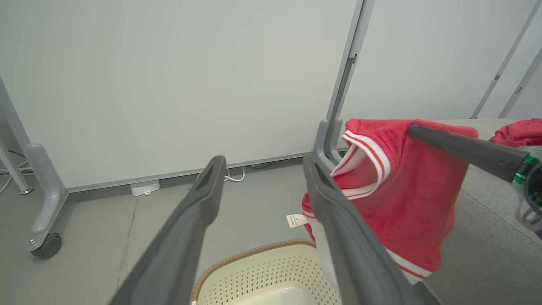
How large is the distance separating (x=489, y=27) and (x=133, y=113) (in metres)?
1.524

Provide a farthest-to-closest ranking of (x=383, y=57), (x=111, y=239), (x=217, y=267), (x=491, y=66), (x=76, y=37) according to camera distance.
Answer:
(x=491, y=66), (x=383, y=57), (x=111, y=239), (x=76, y=37), (x=217, y=267)

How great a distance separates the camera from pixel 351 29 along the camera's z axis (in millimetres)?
709

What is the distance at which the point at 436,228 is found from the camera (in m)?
0.191

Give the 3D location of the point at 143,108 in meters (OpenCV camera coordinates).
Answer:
(-0.369, -0.110, 0.588)

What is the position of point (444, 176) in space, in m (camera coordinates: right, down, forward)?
(0.155, 0.026, 0.181)

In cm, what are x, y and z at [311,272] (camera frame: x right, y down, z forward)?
(9.4, 29.4, 48.1)

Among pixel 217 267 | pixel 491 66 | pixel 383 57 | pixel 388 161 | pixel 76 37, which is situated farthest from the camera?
pixel 491 66

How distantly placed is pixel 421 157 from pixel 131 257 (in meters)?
0.686

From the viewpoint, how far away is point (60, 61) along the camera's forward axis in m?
0.463

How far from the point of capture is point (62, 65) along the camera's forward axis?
1.535 feet

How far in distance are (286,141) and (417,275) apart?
679mm

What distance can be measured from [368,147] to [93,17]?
634mm

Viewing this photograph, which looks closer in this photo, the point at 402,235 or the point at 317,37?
the point at 402,235

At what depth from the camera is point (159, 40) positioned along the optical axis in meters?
0.521

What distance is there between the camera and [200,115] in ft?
2.174

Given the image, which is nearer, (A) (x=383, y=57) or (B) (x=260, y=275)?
(B) (x=260, y=275)

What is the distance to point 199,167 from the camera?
2.498 feet

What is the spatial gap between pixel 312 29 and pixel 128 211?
84.1 centimetres

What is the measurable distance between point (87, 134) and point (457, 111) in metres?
1.734

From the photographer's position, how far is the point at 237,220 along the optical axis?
2.239ft

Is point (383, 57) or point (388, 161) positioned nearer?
point (388, 161)

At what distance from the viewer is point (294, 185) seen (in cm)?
86.0
